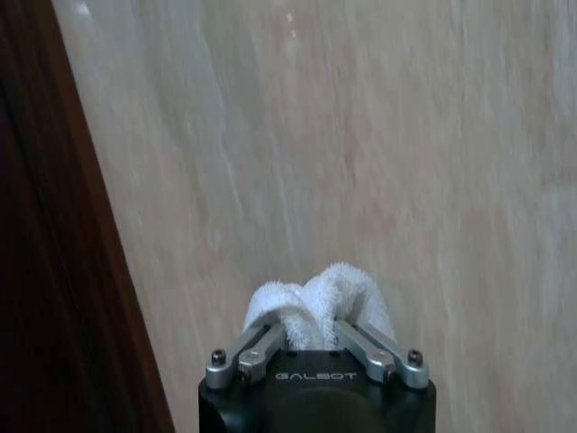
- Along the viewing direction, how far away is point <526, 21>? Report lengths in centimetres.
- 20.8 cm from the camera.
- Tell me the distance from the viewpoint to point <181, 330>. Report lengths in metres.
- Estimated at 0.280 m.
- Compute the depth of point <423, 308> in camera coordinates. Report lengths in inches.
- 9.8 in or so.
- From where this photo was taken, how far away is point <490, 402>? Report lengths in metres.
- About 0.254 m from the camera.
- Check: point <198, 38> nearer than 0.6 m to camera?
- yes
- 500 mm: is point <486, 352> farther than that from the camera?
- no
